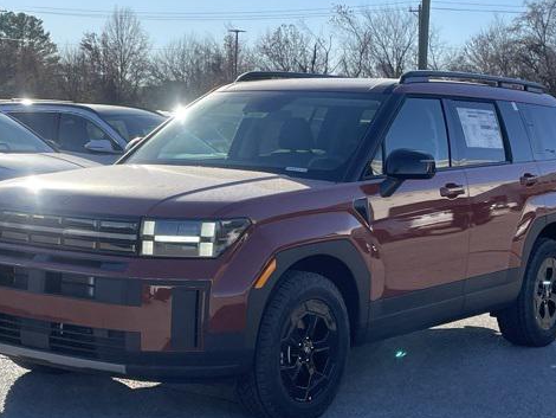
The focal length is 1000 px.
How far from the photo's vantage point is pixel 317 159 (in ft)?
19.1

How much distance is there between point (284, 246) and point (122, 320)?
0.88 meters

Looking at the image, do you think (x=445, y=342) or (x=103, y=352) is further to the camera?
(x=445, y=342)

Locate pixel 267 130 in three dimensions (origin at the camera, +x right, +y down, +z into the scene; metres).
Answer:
(-0.06, -0.48, 6.20)

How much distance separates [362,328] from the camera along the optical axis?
18.6ft

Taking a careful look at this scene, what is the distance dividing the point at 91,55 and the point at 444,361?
5946 centimetres

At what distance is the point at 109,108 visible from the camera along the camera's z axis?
1368 centimetres

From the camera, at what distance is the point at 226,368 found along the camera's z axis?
4827 mm

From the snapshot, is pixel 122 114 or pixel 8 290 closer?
pixel 8 290

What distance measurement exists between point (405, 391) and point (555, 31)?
54204 mm

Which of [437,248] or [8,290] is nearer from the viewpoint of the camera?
[8,290]

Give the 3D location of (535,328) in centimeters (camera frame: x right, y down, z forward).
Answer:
(189, 88, 732)

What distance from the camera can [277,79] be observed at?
6.93 meters

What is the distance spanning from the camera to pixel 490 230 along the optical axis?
263 inches

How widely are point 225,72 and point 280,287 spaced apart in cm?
5773

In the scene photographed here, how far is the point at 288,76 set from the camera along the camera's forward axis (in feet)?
23.5

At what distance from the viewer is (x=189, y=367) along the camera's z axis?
478cm

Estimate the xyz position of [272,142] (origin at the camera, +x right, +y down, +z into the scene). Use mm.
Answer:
(-32, -402, 6090)

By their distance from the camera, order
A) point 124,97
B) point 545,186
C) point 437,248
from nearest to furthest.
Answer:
point 437,248, point 545,186, point 124,97

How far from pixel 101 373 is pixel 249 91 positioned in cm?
246

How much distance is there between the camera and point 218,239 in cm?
478

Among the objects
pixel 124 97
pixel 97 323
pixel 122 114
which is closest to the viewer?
pixel 97 323

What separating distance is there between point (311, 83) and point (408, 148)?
0.83 metres
